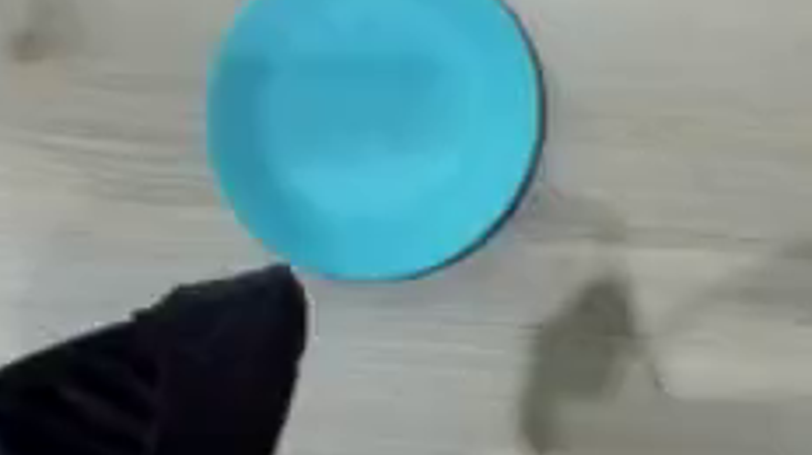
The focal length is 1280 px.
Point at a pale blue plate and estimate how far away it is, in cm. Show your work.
Position in the image: (372, 99)
Endpoints: (208, 113), (540, 113)
Span in pixels = 540 - 208 = 332 px
Physical span ≈ 11.4 cm
Distance from the camera = focal length * physical span / span in pixels = 1280 * 11.4 / 332 = 44.0 cm
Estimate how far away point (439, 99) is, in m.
0.434
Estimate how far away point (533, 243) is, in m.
0.432
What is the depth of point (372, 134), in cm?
43.5
